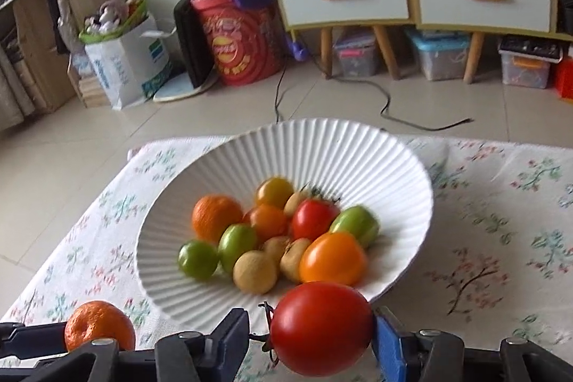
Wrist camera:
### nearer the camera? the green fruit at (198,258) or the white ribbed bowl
green fruit

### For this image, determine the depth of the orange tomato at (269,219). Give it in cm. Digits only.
26.9

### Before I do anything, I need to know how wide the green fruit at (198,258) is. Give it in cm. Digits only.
2.6

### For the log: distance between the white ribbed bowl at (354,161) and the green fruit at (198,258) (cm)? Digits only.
14.0

